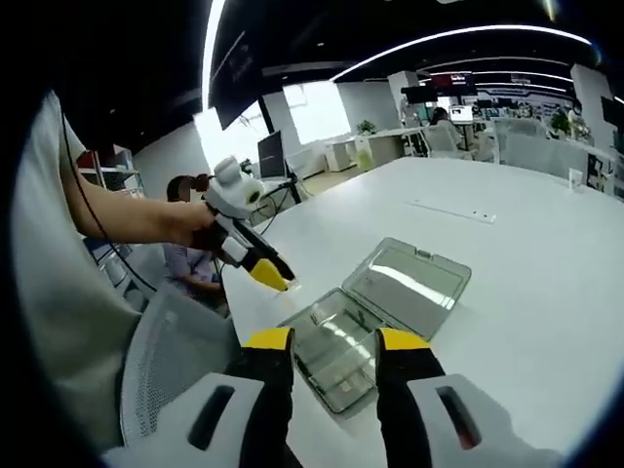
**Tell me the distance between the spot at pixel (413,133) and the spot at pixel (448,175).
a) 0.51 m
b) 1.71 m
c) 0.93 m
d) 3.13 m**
d)

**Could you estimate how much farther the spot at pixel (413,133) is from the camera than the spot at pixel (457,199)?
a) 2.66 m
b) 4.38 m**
a)

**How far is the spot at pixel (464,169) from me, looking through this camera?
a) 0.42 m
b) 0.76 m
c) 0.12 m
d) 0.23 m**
b)

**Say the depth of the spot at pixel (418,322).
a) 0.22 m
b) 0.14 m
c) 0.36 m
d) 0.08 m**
a)

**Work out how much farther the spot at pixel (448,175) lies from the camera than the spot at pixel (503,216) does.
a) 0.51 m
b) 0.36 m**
b)

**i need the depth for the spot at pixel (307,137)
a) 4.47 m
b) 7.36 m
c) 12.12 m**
a)

